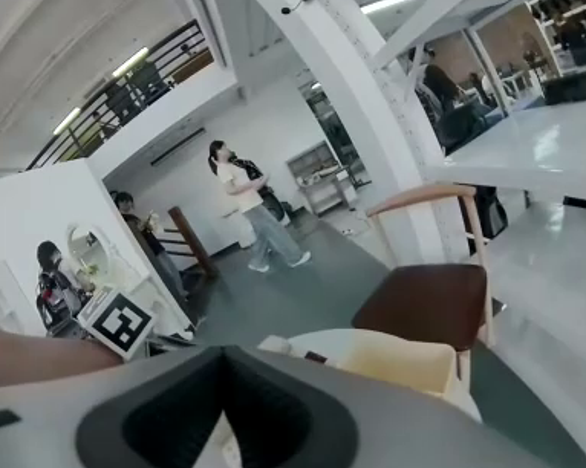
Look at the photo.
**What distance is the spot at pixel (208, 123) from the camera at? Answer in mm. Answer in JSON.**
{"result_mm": 3855}

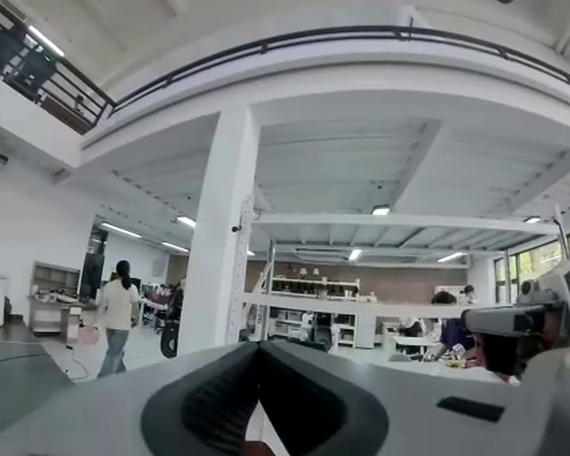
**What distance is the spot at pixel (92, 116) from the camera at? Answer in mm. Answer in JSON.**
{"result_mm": 2152}

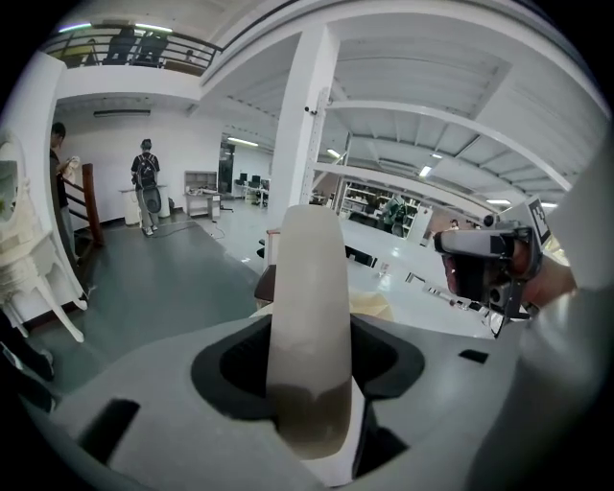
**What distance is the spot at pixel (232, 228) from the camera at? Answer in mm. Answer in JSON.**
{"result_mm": 3257}

